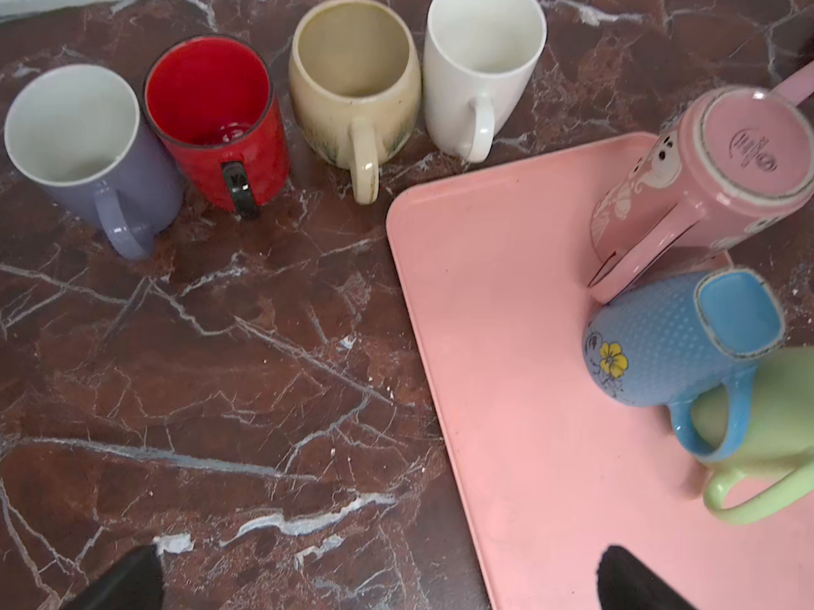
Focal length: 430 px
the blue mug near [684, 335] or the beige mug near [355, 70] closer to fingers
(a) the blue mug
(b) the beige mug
a
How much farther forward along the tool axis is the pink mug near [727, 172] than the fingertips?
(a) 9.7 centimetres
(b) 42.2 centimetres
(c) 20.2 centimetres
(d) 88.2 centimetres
c
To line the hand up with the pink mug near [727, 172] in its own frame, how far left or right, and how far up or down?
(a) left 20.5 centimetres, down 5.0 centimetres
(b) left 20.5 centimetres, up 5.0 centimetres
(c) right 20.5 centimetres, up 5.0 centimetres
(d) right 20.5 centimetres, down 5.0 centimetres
c
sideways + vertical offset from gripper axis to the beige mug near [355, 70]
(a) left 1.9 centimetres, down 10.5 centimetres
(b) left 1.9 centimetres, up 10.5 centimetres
b
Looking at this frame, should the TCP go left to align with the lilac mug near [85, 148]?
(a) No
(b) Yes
b
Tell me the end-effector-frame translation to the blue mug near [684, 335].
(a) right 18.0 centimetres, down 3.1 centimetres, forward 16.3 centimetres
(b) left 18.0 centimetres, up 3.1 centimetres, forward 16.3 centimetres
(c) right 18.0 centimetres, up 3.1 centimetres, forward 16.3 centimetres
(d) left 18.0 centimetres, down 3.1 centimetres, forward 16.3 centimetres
a
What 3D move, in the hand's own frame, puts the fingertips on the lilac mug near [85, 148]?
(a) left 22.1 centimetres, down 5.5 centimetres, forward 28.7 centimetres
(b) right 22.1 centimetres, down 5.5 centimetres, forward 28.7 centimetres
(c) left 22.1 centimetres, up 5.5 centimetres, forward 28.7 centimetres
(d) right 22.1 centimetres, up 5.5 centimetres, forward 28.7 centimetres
c
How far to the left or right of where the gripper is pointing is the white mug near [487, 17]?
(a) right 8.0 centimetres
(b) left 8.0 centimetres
a
